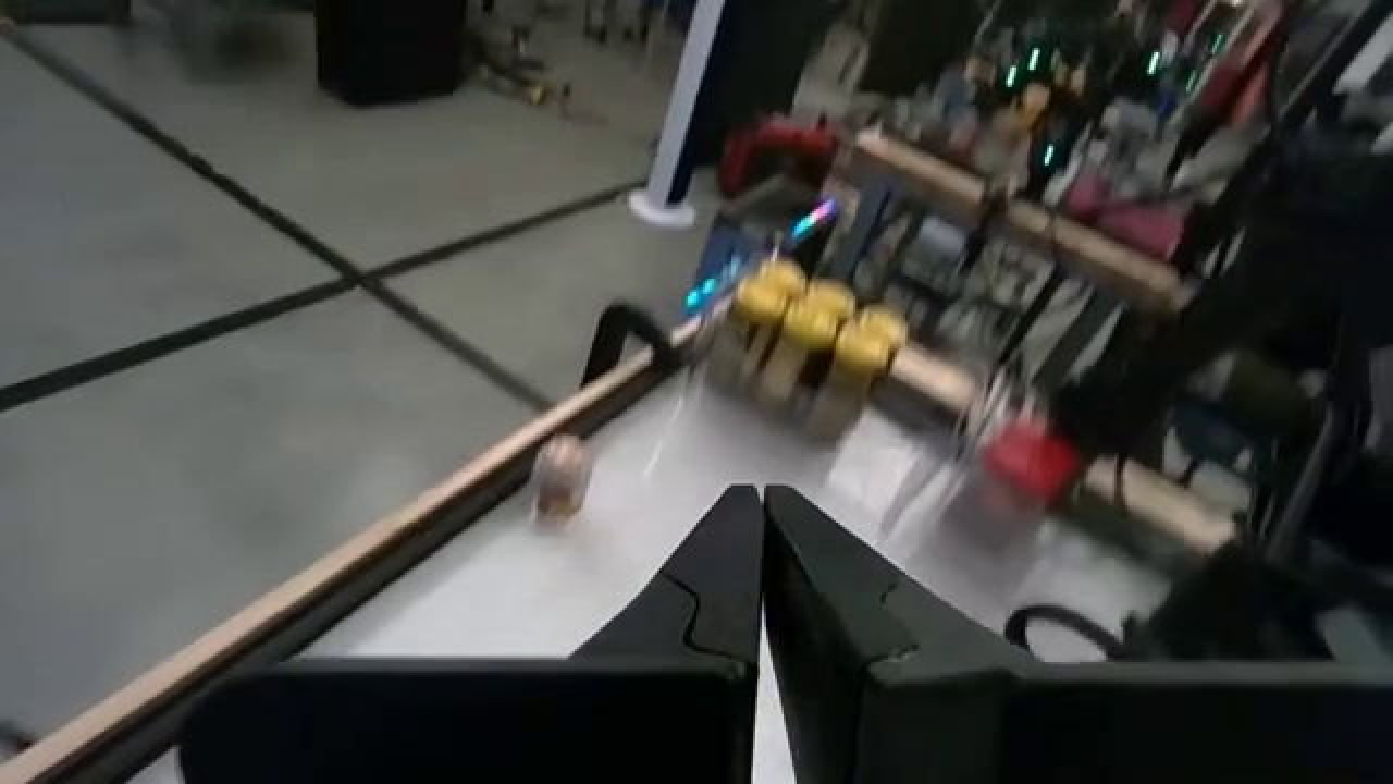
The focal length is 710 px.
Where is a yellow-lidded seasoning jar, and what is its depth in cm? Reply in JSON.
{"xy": [810, 327], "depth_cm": 62.6}
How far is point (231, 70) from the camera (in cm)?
298.4
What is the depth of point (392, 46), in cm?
306.4
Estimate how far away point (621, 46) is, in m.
5.12
